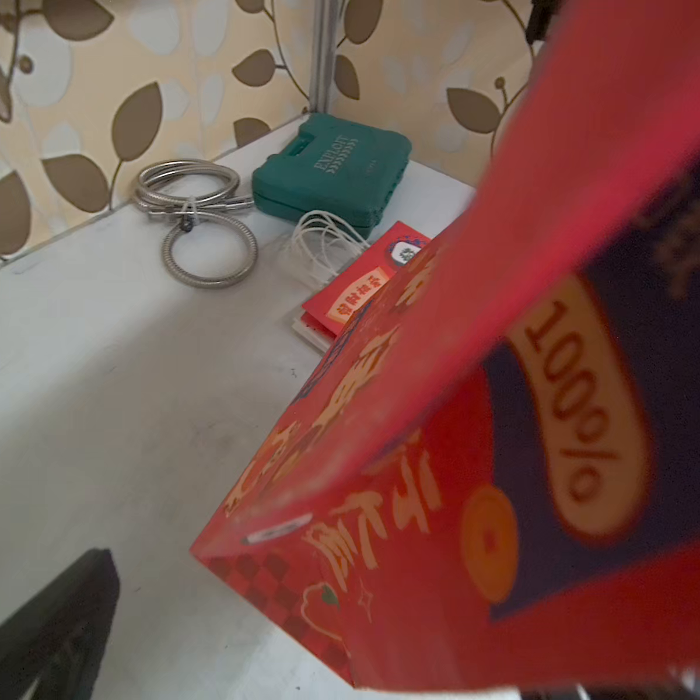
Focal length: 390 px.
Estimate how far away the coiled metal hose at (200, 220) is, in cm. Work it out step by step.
Real size ≈ 13.5 cm
Edges: (165, 237), (251, 197)
Size in pixels = √((251 − 165)² + (237 − 197)²) = 95 px
Depth = focal length × real size / size in pixels = 390 × 13.5 / 95 = 55.4 cm
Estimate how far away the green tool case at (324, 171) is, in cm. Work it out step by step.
Real size ≈ 19.4 cm
Edges: (269, 157), (393, 189)
Size in pixels = √((393 − 269)² + (189 − 157)²) = 128 px
Depth = focal length × real size / size in pixels = 390 × 19.4 / 128 = 59.1 cm
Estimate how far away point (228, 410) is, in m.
0.398
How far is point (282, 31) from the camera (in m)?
0.705
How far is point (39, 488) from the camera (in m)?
0.343
